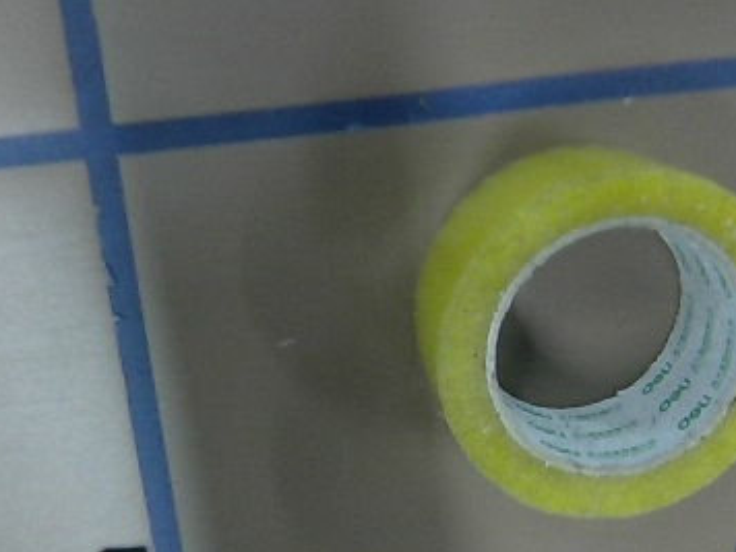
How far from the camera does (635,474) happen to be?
299mm

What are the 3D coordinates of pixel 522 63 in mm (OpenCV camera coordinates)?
(48, -67, 309)

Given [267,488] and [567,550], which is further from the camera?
[567,550]

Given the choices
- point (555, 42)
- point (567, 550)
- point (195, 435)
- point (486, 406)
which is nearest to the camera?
point (486, 406)

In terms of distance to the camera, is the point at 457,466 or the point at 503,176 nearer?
the point at 503,176

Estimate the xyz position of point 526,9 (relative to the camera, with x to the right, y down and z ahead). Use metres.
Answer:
(0.049, -0.082, 0.304)

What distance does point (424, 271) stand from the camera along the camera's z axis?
315 mm

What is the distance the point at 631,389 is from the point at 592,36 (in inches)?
4.82

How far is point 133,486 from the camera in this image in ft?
1.085

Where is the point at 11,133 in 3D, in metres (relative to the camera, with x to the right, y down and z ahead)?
(-0.108, -0.043, 0.295)

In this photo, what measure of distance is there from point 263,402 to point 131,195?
82mm

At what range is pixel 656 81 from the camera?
31.5 centimetres

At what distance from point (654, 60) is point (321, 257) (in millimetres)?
123

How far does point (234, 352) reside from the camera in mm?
322

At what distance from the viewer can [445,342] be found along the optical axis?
0.917ft

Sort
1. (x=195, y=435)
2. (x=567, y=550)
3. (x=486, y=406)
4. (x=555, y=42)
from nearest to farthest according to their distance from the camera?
(x=486, y=406) → (x=555, y=42) → (x=195, y=435) → (x=567, y=550)

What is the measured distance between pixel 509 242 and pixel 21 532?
0.196 m

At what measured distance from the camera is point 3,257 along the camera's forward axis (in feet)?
1.000

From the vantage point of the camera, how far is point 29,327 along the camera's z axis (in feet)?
1.023

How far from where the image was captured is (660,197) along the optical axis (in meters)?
0.275

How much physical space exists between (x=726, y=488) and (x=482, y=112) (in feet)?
0.563

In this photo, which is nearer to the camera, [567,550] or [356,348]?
[356,348]

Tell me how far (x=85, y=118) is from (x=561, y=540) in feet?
0.735
